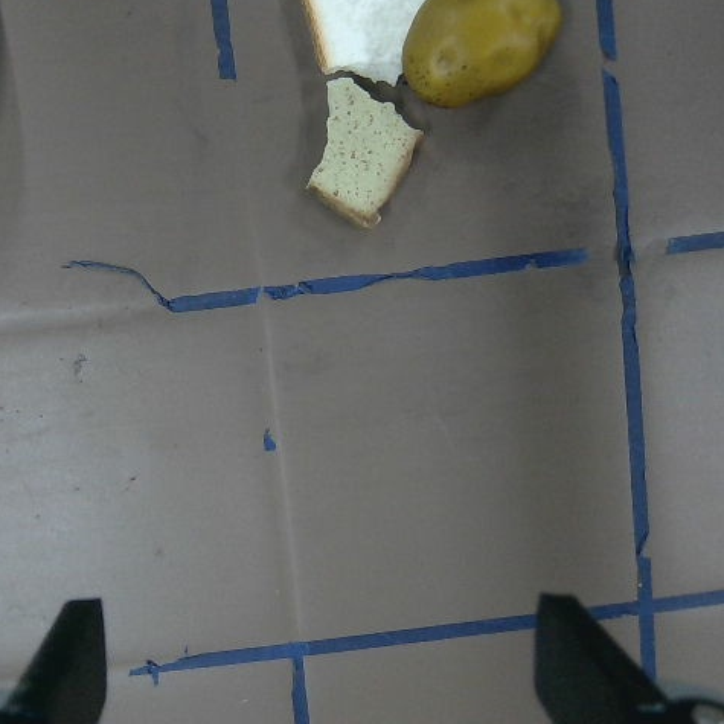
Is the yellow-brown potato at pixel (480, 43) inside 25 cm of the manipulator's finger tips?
Nope
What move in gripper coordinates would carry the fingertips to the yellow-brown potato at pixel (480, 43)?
Right 10.5 cm, up 20.4 cm, forward 25.2 cm
